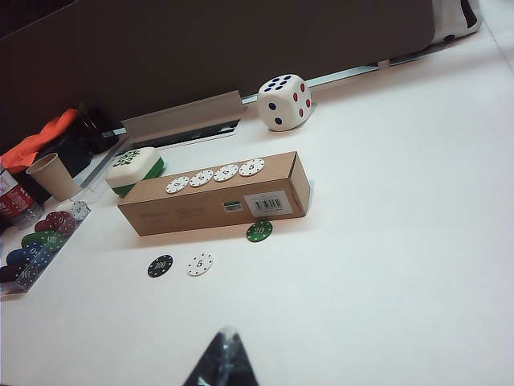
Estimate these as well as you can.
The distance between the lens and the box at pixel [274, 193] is 19.0 inches.
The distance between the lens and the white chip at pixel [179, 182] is 22.0 inches.
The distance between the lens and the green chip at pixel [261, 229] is 20.0 inches.
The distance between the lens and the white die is 26.5 inches.
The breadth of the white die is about 4.2 inches.
